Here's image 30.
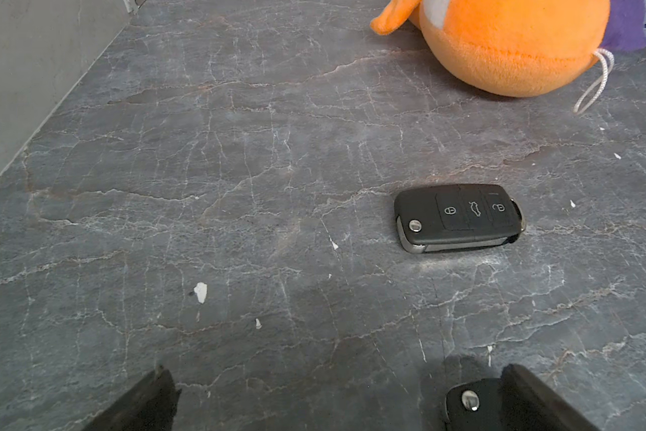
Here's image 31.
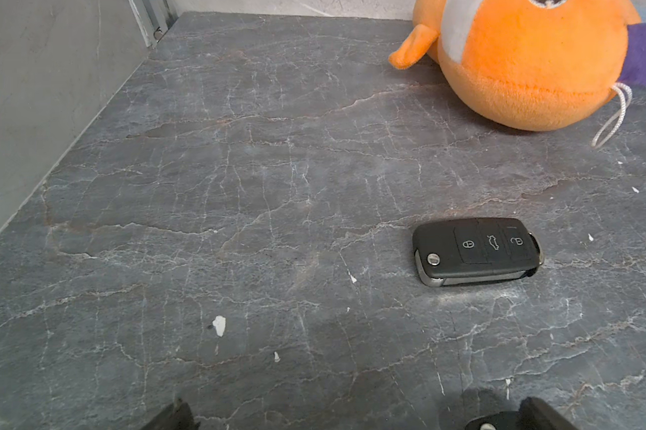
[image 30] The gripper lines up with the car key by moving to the right.
